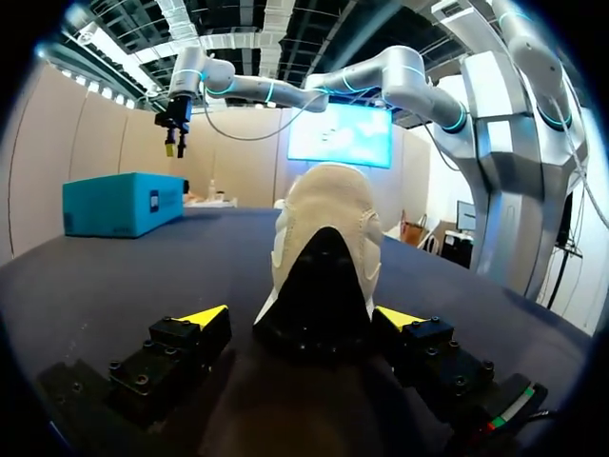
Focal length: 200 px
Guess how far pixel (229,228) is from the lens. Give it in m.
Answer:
0.49
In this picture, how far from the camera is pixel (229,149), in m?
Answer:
2.20
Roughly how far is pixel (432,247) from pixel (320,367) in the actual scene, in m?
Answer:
2.87
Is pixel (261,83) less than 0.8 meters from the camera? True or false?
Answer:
true
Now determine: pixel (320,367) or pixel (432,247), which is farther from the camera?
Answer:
pixel (432,247)
